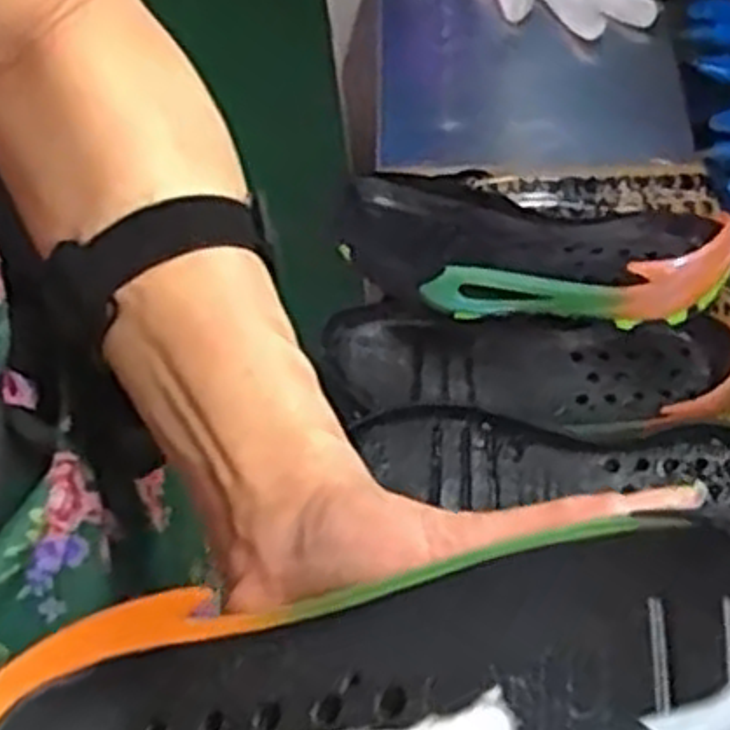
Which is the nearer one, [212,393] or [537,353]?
[212,393]

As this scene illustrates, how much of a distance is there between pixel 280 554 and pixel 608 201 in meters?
0.528

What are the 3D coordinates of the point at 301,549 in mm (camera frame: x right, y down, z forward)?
(-15, 48, 301)

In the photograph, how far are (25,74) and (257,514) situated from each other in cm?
17.4

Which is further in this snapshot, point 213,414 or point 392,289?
point 392,289

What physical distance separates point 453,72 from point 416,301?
353 millimetres

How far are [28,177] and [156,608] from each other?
0.567ft

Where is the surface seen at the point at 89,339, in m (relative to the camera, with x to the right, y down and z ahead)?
(-0.087, -0.009, 0.378)

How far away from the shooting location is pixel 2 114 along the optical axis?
394mm

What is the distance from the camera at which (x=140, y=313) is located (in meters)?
0.358

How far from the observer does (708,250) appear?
611mm

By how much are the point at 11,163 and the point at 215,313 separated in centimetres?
10.1

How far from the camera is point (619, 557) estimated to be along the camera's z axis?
0.247m

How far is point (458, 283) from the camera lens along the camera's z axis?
0.650 m

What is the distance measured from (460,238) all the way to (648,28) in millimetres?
303

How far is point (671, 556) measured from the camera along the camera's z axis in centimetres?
24.0

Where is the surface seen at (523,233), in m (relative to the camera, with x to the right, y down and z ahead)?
(0.103, -0.085, 0.701)

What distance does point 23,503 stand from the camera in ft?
1.202

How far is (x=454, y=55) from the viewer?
3.076 feet

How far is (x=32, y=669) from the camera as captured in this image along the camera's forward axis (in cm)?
28.6

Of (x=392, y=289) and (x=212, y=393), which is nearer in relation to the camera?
(x=212, y=393)
